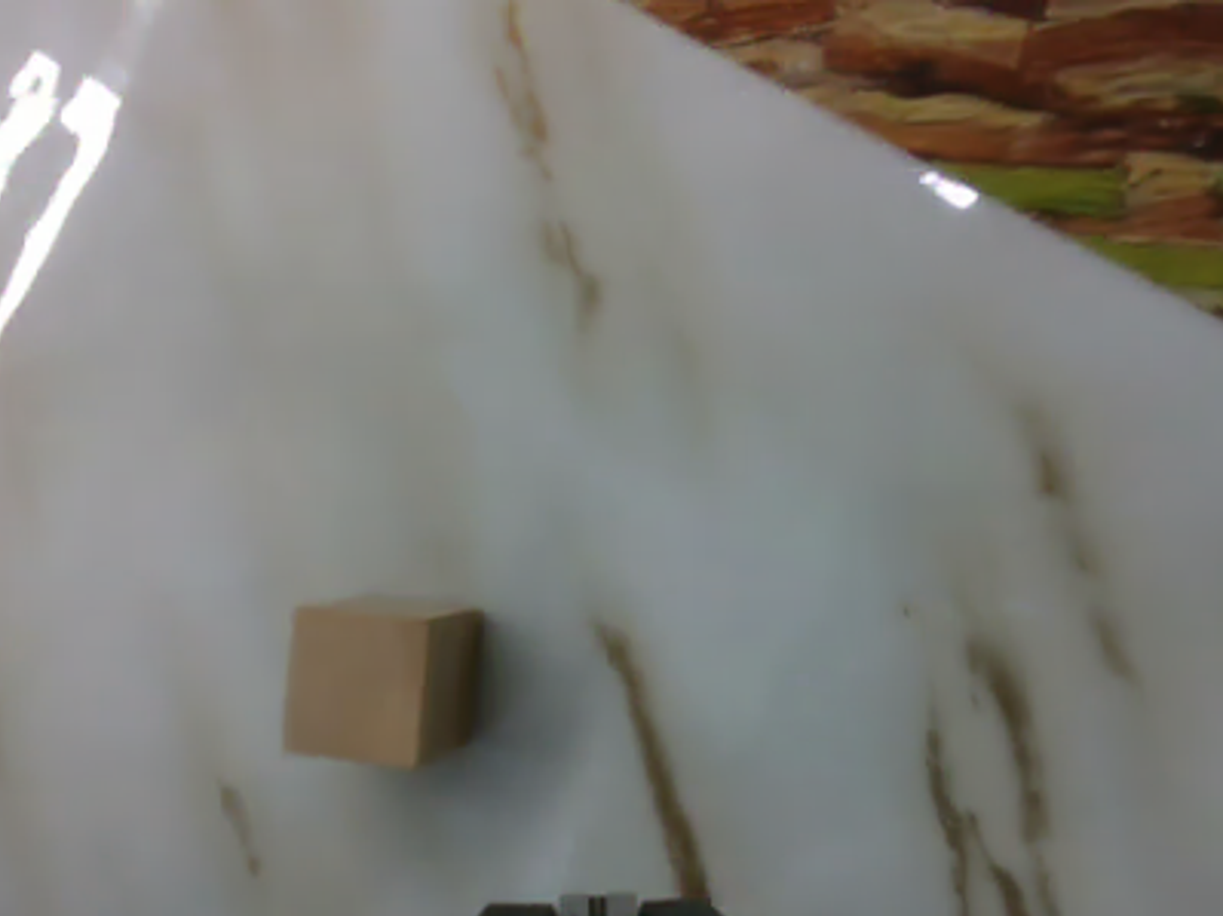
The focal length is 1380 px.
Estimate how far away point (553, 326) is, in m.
0.302
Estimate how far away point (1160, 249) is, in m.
0.273
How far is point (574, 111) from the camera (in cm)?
30.1
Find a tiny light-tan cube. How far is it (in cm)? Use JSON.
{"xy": [384, 647], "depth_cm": 27.7}
